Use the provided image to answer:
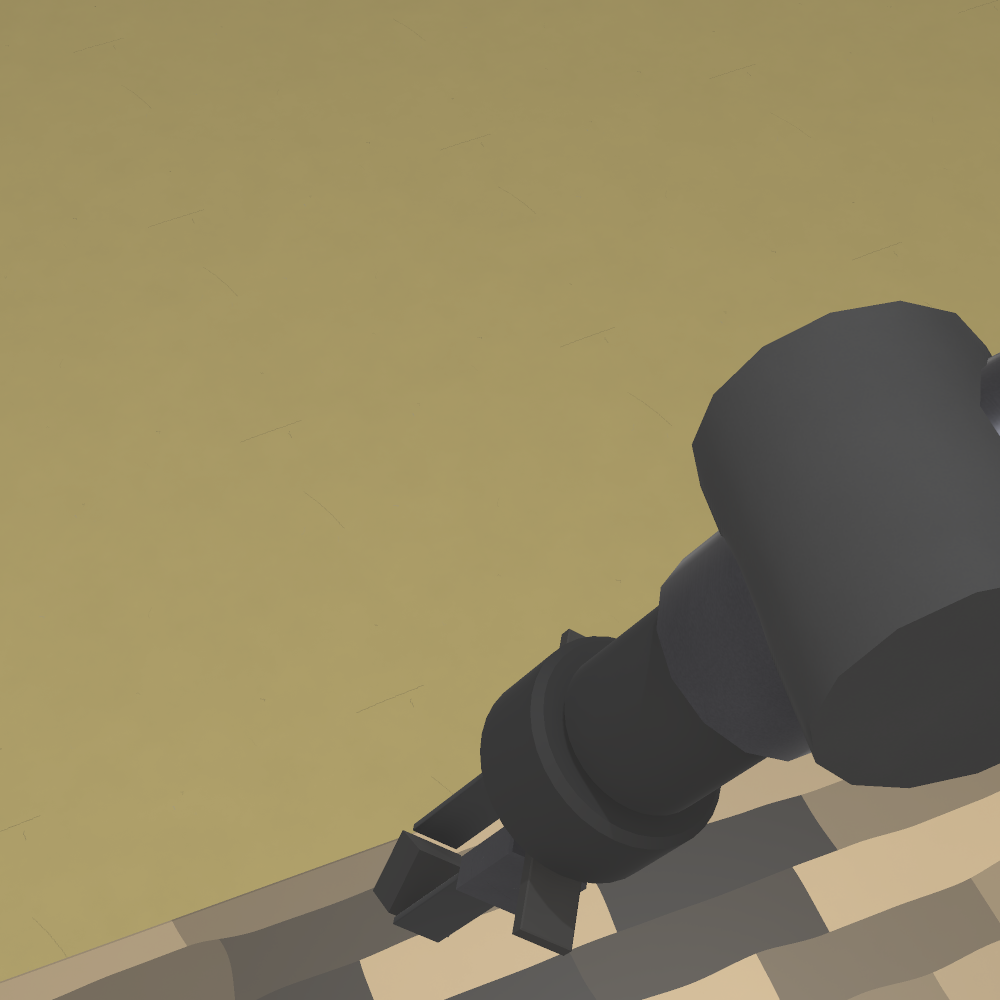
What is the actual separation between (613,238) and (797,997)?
1.512 metres

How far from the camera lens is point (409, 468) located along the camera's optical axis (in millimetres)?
2026

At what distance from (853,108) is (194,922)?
181.9 cm

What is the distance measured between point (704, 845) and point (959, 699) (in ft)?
1.525

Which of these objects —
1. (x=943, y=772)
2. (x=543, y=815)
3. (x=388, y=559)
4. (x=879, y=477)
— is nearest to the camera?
(x=879, y=477)

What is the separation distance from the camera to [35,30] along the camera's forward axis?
255.6 centimetres

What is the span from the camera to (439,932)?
68.2 centimetres

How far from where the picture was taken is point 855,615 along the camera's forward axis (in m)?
0.451

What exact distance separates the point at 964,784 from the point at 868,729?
500 millimetres

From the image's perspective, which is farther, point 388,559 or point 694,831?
point 388,559

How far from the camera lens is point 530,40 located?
8.322 feet

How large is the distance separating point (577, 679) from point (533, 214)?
1765 millimetres

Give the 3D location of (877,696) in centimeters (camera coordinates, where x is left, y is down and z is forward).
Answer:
(-9.6, 5.0, 46.2)

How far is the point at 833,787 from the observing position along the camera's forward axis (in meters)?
0.943

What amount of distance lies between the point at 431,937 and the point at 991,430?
321 millimetres

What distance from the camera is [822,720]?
18.27 inches

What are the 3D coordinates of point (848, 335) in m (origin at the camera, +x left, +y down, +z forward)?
(-0.095, -0.045, 0.492)

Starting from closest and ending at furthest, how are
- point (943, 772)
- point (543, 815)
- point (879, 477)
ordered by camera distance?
1. point (879, 477)
2. point (943, 772)
3. point (543, 815)

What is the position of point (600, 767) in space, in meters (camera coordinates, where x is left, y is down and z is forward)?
(-0.032, 0.084, 0.571)

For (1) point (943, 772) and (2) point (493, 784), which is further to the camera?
(2) point (493, 784)

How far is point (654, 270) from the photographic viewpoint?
7.324ft

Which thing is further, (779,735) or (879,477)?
(779,735)

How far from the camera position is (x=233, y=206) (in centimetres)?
231.2
